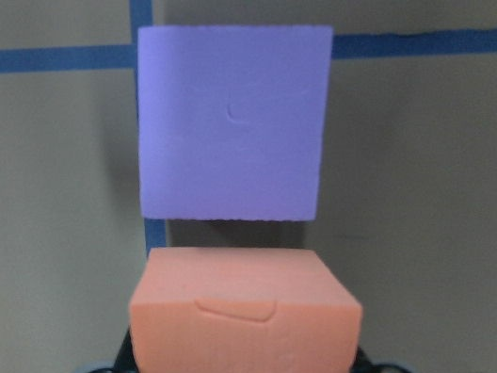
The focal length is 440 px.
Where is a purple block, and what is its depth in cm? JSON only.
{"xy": [232, 96], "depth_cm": 13.7}
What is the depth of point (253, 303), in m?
0.120
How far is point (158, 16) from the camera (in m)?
0.187
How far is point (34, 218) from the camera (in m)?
0.215
